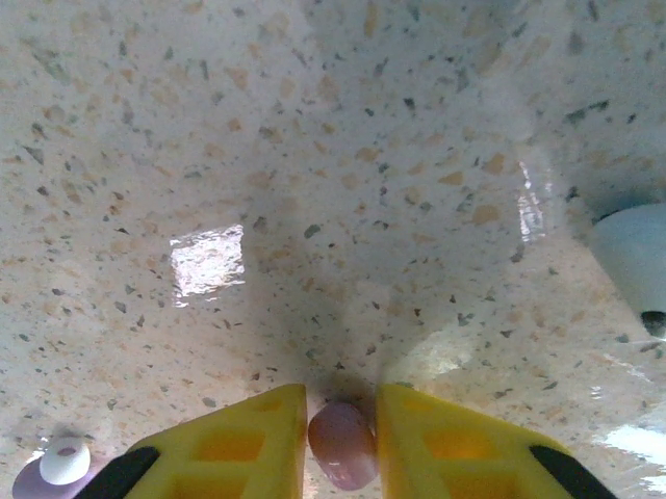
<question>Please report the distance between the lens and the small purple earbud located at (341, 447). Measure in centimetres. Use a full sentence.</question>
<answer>Measured from the camera, the small purple earbud located at (341, 447) is 8.7cm away.</answer>
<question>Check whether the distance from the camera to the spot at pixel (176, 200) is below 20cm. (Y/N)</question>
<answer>Y</answer>
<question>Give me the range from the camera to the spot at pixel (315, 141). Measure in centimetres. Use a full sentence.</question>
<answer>From where the picture was taken, the spot at pixel (315, 141) is about 6.4cm away.</answer>
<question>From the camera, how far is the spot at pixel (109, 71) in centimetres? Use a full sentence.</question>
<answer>The distance between the lens and the spot at pixel (109, 71) is 6.1cm.</answer>
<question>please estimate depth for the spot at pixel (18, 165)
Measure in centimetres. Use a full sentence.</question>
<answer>The estimated depth of the spot at pixel (18, 165) from the camera is 7.2cm.</answer>
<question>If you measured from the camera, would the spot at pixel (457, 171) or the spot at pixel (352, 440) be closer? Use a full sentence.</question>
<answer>Checking the spot at pixel (457, 171) against the spot at pixel (352, 440), the one with less depth is the spot at pixel (457, 171).</answer>
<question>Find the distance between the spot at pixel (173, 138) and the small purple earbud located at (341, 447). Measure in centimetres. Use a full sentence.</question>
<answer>The real-world distance between the spot at pixel (173, 138) and the small purple earbud located at (341, 447) is approximately 7.0cm.</answer>
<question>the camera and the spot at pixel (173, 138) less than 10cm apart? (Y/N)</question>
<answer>Y</answer>
